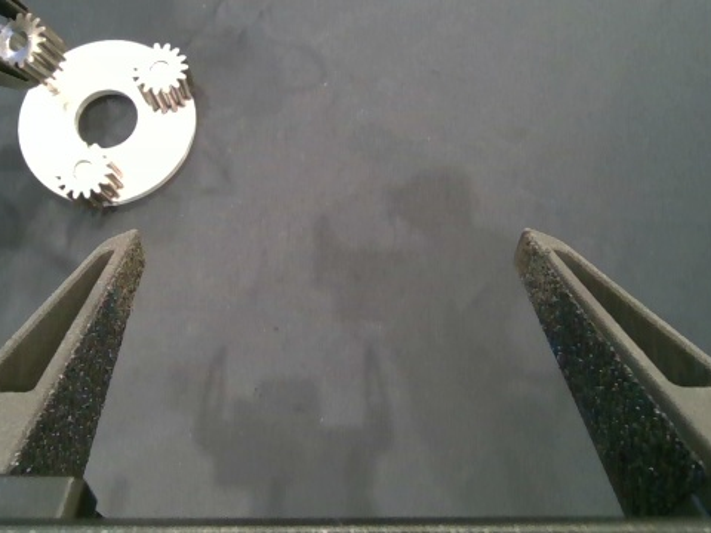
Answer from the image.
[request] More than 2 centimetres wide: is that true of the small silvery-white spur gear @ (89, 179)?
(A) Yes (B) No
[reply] A
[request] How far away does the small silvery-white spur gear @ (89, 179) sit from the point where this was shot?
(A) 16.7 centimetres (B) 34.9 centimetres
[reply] B
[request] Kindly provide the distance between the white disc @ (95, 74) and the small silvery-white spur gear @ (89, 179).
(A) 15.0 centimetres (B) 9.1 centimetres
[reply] B
